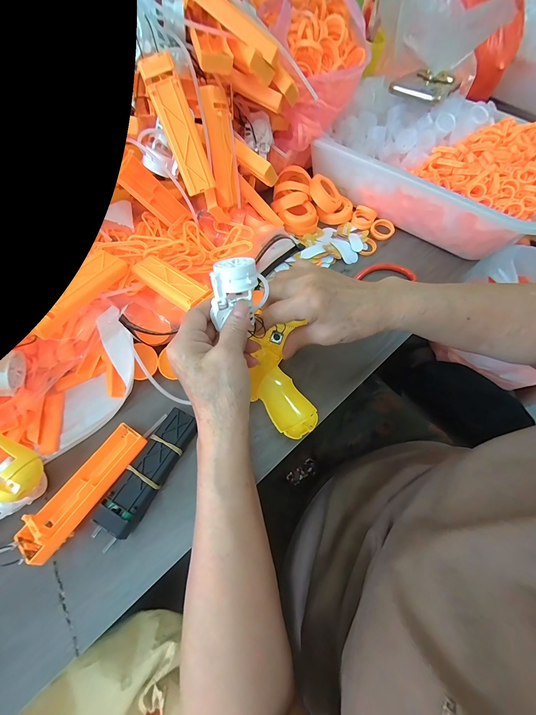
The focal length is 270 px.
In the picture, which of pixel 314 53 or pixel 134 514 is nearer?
pixel 134 514

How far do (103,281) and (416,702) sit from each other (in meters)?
0.361

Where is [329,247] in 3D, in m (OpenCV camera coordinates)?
(0.090, -0.162, 0.402)

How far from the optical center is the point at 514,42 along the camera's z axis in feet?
1.805

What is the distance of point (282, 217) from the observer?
40.2cm

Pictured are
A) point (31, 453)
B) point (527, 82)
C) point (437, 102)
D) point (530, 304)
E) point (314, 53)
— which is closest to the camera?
point (31, 453)

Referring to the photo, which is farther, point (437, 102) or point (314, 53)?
point (437, 102)

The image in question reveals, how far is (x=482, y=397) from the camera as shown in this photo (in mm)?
547

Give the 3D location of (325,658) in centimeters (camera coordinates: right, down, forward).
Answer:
(4.6, 24.0, 21.7)

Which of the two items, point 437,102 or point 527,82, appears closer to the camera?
point 437,102

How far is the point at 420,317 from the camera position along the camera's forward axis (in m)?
0.239

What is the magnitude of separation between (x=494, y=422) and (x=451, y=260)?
347 mm

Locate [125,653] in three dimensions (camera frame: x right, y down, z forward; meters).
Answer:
(-0.119, 0.247, 0.227)

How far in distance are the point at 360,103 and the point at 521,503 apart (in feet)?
1.855

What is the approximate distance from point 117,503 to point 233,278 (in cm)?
20.9

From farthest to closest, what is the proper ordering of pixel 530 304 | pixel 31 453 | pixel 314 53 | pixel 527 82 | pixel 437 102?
pixel 527 82 → pixel 437 102 → pixel 314 53 → pixel 530 304 → pixel 31 453

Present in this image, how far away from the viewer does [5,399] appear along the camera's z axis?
9.37 inches

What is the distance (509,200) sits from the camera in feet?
1.220

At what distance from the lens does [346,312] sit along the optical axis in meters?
0.229

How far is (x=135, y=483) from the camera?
0.768 ft

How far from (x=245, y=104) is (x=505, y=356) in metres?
0.436

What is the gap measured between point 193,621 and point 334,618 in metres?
0.123

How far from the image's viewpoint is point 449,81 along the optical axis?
1.403 feet
